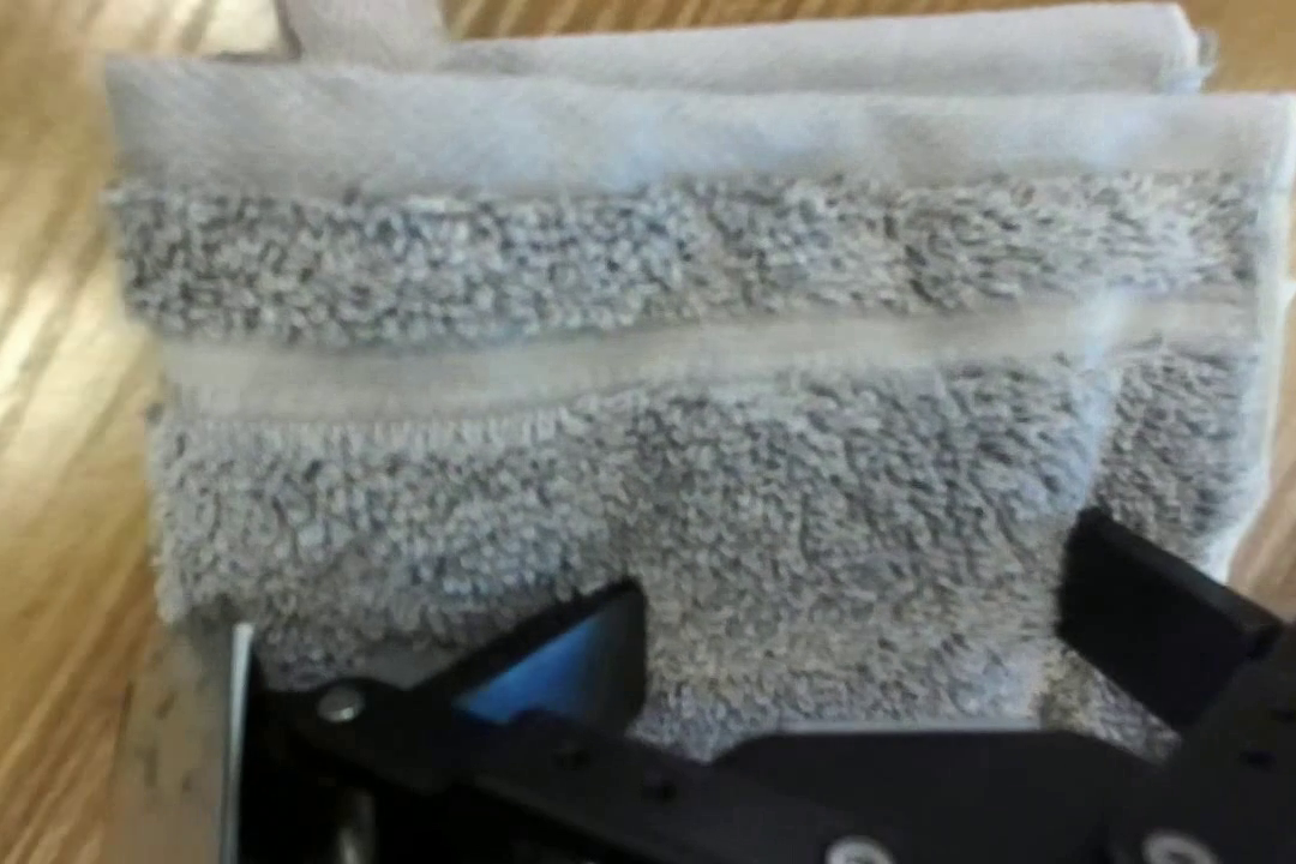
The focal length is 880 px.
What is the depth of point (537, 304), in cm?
12.0
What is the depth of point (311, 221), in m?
0.113
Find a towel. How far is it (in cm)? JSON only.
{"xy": [735, 468], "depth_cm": 12.9}
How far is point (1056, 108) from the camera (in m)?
0.127
